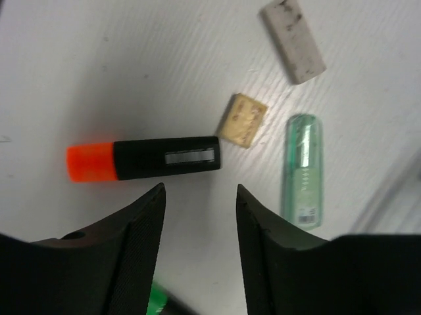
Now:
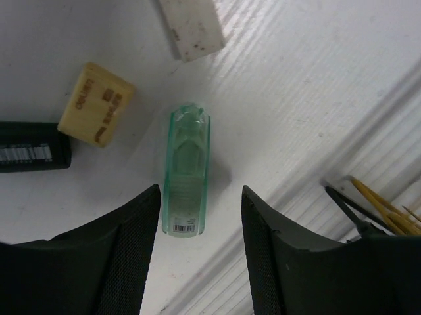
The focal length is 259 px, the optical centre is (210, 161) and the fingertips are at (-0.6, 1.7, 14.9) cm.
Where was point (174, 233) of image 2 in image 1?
[299, 224]
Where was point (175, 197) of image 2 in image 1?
[298, 189]
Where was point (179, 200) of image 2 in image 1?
[301, 192]
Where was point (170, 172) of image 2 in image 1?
[293, 167]
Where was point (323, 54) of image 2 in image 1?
[394, 69]
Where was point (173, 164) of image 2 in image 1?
[295, 160]
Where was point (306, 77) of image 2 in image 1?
[385, 87]
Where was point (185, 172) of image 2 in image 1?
[304, 167]
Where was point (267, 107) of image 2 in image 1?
[359, 113]
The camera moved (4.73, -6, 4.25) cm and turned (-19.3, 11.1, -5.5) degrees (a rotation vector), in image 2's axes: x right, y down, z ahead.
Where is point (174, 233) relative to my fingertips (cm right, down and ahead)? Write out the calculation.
Match in image 1: (299, 224)
Lens distortion: small
Corrected for the turn = (299, 224) rotated by (19.3, -11.1, 5.5) degrees = (242, 140)
Shift in y = 140 − 233 = -93 px
Pixels from centre = 140 − 161 = -21 px
Depth = (focal length × move down − pixels from centre × move ahead) / shift = (259 × (-6) − (-21) × 4.25) / (-93) = (-1554 − (-89.25)) / (-93) = -1464.75 / (-93) = 15.8 cm
Right of the camera = (x − centre x) × depth / focal length = (174 − 210) × 15.8 / 259 = -2.2 cm
Down from the camera = (y − centre y) × depth / focal length = (233 − 161) × 15.8 / 259 = 4.4 cm
Offset = (right, down, depth) − fingertips = (-2.2, 4.4, 15.8) − (-0.6, 1.7, 14.9) = (-1.6, 2.7, 0.9) cm
Between the fingers? no
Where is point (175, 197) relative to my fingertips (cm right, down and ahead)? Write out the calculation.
Match in image 1: (298, 189)
Lens distortion: small
Corrected for the turn = (298, 189) rotated by (19.3, -11.1, 5.5) degrees = (247, 107)
Shift in y = 107 − 197 = -90 px
Pixels from centre = 107 − 161 = -54 px
Depth = (focal length × move down − pixels from centre × move ahead) / shift = (259 × (-6) − (-54) × 4.25) / (-90) = (-1554 − (-229.5)) / (-90) = -1324.5 / (-90) = 14.7 cm
Right of the camera = (x − centre x) × depth / focal length = (175 − 210) × 14.7 / 259 = -2.0 cm
Down from the camera = (y − centre y) × depth / focal length = (197 − 161) × 14.7 / 259 = 2.0 cm
Offset = (right, down, depth) − fingertips = (-2.0, 2.0, 14.7) − (-0.6, 1.7, 14.9) = (-1.4, 0.3, -0.2) cm
Between the fingers? yes
